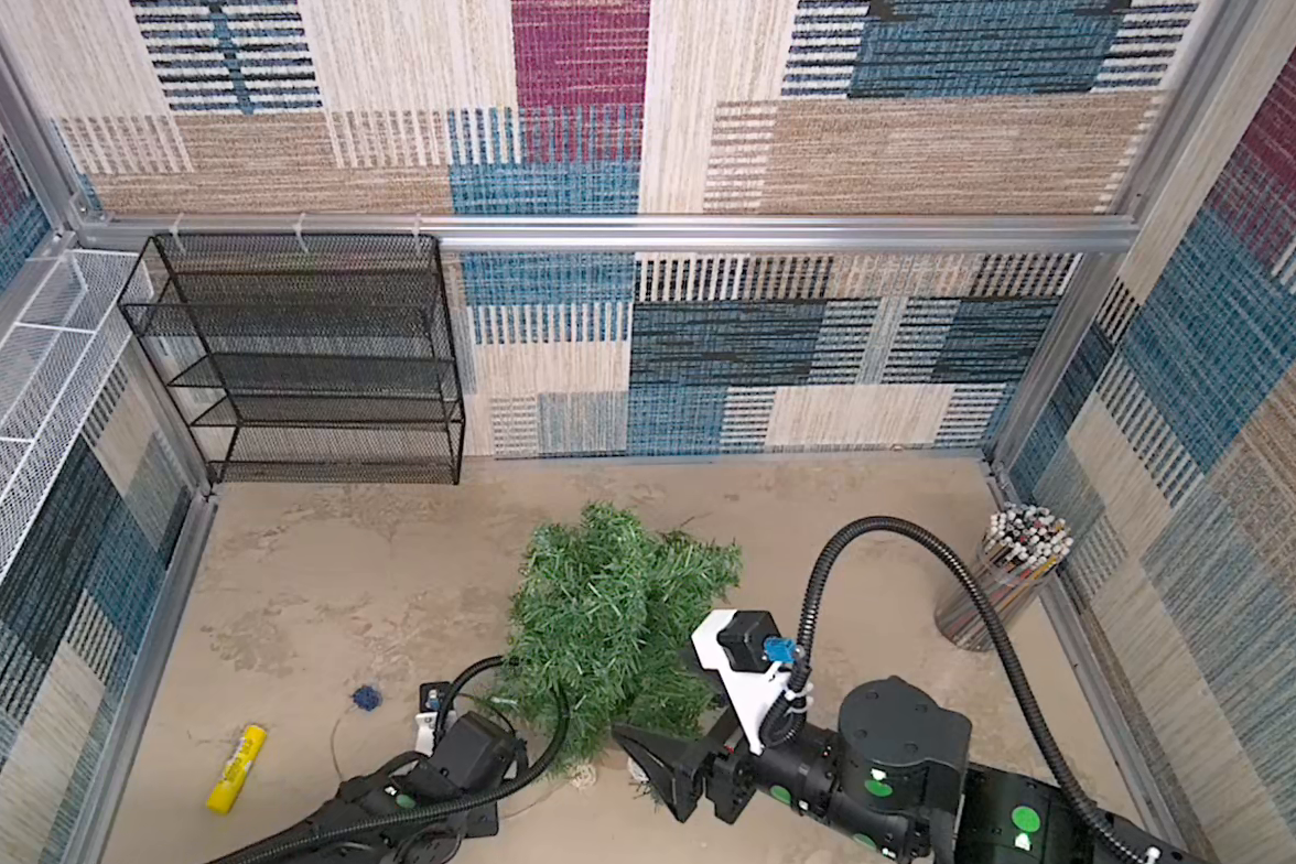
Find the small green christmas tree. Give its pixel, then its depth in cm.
(607, 603), 64.1 cm
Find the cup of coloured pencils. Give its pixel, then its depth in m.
(1015, 551), 0.897 m
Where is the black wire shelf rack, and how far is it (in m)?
(284, 357), 1.131 m
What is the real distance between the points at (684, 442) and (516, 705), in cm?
57.6
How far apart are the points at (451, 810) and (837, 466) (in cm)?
81.4
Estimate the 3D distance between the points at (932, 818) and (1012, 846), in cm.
5.1
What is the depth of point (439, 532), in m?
1.163
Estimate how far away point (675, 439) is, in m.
1.257
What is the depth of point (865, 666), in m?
1.015
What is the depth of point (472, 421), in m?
1.217
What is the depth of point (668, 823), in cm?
58.2
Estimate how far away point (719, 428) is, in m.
1.246
